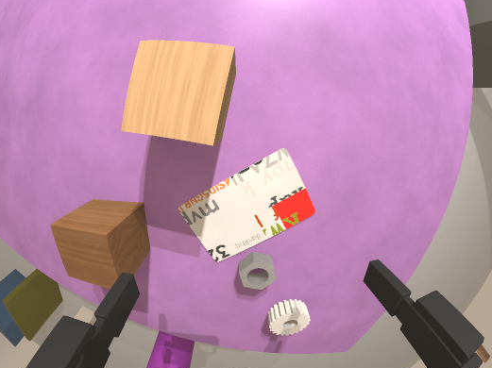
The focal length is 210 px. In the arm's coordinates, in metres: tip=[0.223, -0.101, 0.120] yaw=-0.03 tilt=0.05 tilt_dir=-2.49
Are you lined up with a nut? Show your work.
Nut: pixel (260, 277)
Spot straight below the gripper: (250, 221)
Offset right in the image ≈ 0.008 m
Offset up in the image ≈ -0.048 m
Image right, in the arm's axes = (cos(yaw), sin(yaw)) = (cos(-0.03), sin(-0.03)) = (1.000, -0.030)
Image up, in the arm's axes = (-sin(yaw), cos(yaw)) = (0.030, 1.000)
Move = offset right × image right + offset up × image up = 0.008 × (1.000, -0.030) + (-0.048) × (0.030, 1.000) = (0.007, -0.048) m
Target = tip + move = (0.223, -0.101) + (0.007, -0.048) = (0.230, -0.149) m
Length of the move = √(0.007² + (-0.048)²) = 0.049 m
Lined up (within 0.02 m)? 0.049 ≥ 0.02, so no
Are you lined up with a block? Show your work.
Block: pixel (102, 241)
Spot straight below the gripper: (250, 221)
Offset right in the image ≈ -0.082 m
Offset up in the image ≈ 0.012 m (as if seen from straight overhead; perspective puts the point's pixel below the landing spot)
Image right, in the arm's axes = (cos(yaw), sin(yaw)) = (cos(-0.03), sin(-0.03)) = (1.000, -0.030)
Image up, in the arm's axes = (-sin(yaw), cos(yaw)) = (0.030, 1.000)
Move = offset right × image right + offset up × image up = -0.082 × (1.000, -0.030) + 0.012 × (0.030, 1.000) = (-0.082, 0.014) m
Target = tip + move = (0.223, -0.101) + (-0.082, 0.014) = (0.141, -0.087) m
Length of the move = √((-0.082)² + 0.014²) = 0.083 m
Lined up (within 0.02 m)? 0.083 ≥ 0.02, so no
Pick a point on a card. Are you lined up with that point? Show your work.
Card: pixel (249, 207)
Spot straight below the gripper: (250, 221)
Offset right in the image ≈ 0.000 m
Offset up in the image ≈ 0.012 m
Image right, in the arm's axes = (cos(yaw), sin(yaw)) = (cos(-0.03), sin(-0.03)) = (1.000, -0.030)
Image up, in the arm's axes = (-sin(yaw), cos(yaw)) = (0.030, 1.000)
Move = offset right × image right + offset up × image up = 0.000 × (1.000, -0.030) + 0.012 × (0.030, 1.000) = (0.000, 0.012) m
Target = tip + move = (0.223, -0.101) + (0.000, 0.012) = (0.223, -0.089) m
Length of the move = √(0.000² + 0.012²) = 0.012 m
Lined up (within 0.02 m)? 0.012 < 0.02, so yes
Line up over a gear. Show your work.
Gear: pixel (288, 313)
Spot straight below the gripper: (250, 221)
Offset right in the image ≈ 0.034 m
Offset up in the image ≈ -0.084 m
Image right, in the arm's axes = (cos(yaw), sin(yaw)) = (cos(-0.03), sin(-0.03)) = (1.000, -0.030)
Image up, in the arm's axes = (-sin(yaw), cos(yaw)) = (0.030, 1.000)
Move = offset right × image right + offset up × image up = 0.034 × (1.000, -0.030) + (-0.084) × (0.030, 1.000) = (0.031, -0.085) m
Target = tip + move = (0.223, -0.101) + (0.031, -0.085) = (0.254, -0.186) m
Length of the move = √(0.031² + (-0.085)²) = 0.090 m
Lined up to begin with (within 0.02 m)? 0.090 ≥ 0.02, so no
